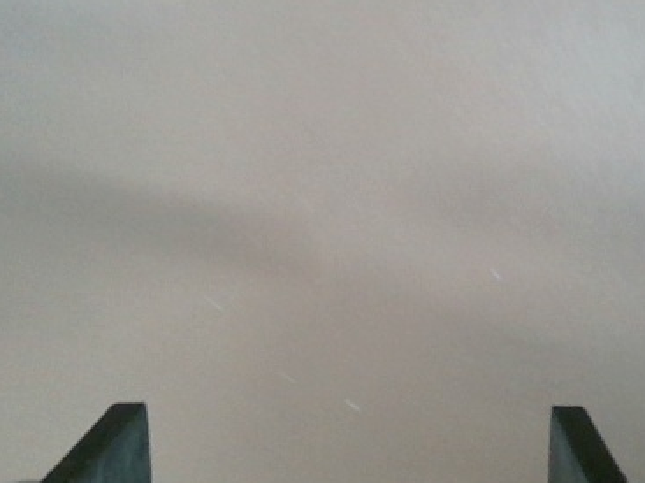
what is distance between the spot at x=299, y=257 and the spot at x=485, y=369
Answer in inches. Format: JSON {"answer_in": 4.3}
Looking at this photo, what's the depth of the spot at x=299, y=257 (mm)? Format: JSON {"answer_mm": 321}
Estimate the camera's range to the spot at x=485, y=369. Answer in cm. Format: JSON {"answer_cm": 33.6}
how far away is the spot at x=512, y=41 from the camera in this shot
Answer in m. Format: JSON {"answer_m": 0.292}
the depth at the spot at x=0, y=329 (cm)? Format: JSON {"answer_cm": 33.3}
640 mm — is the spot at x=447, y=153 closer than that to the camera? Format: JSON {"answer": true}
